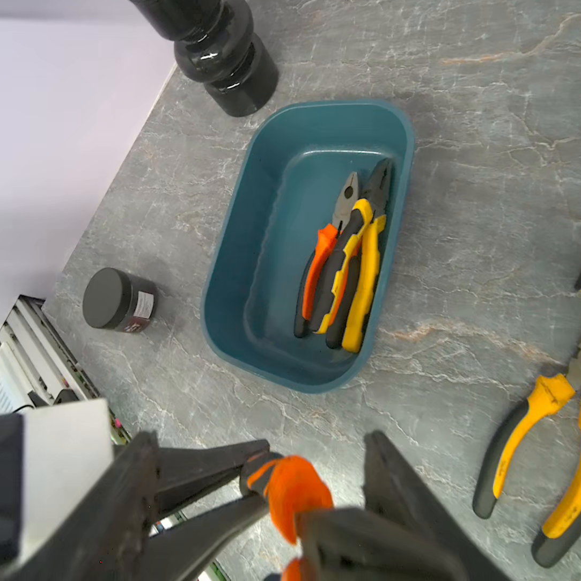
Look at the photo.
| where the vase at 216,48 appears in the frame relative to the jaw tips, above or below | Above. |
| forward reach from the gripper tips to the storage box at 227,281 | 24.8 centimeters. |
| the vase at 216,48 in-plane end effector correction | Left 4.6 centimeters, up 9.6 centimeters. |
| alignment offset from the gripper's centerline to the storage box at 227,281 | Left 3.0 centimeters, down 10.0 centimeters. |
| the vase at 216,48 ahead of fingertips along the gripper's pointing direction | 38.2 centimeters. |
